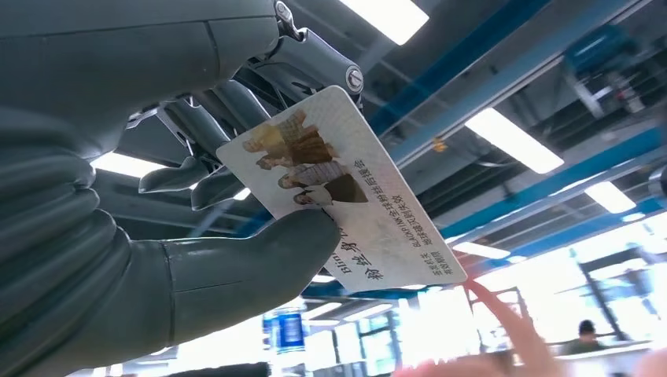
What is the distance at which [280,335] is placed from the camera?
50.5 cm

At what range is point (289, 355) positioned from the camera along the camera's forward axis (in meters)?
0.492
